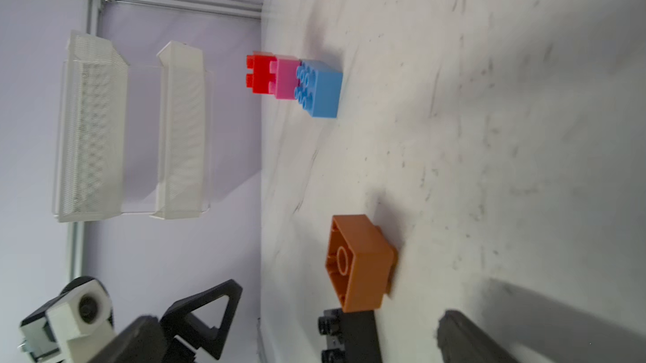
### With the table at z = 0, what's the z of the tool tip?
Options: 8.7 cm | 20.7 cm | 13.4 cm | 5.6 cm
5.6 cm

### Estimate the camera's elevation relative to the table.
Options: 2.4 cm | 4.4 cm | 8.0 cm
8.0 cm

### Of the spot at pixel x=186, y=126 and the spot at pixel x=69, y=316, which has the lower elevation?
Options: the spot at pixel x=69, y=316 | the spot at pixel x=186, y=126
the spot at pixel x=186, y=126

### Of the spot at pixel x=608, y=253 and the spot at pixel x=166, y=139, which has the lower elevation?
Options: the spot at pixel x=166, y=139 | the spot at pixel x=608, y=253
the spot at pixel x=608, y=253

